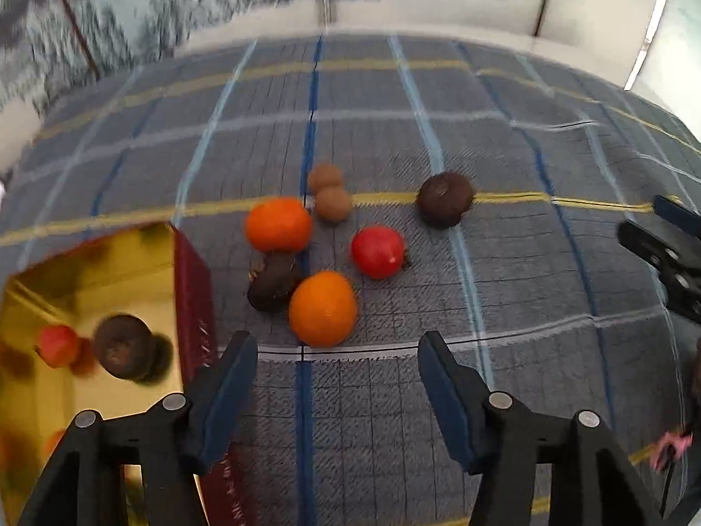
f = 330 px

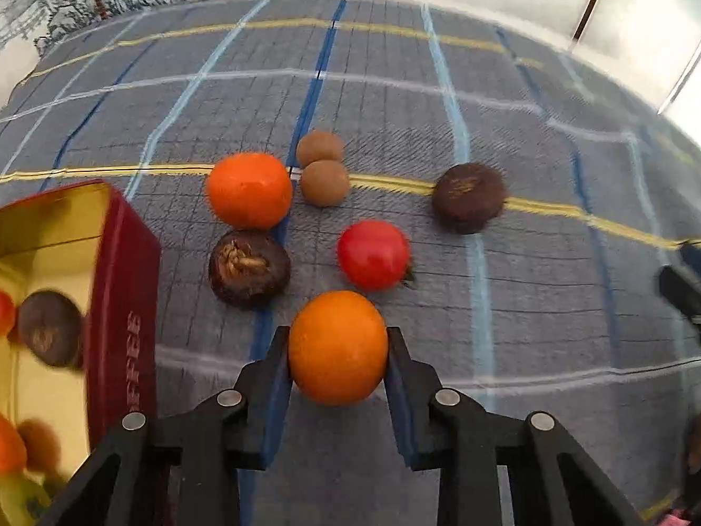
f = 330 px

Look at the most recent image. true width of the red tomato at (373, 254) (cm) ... 3
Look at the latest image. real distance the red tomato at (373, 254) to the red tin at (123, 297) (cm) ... 11
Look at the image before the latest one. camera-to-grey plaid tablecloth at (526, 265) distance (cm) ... 20
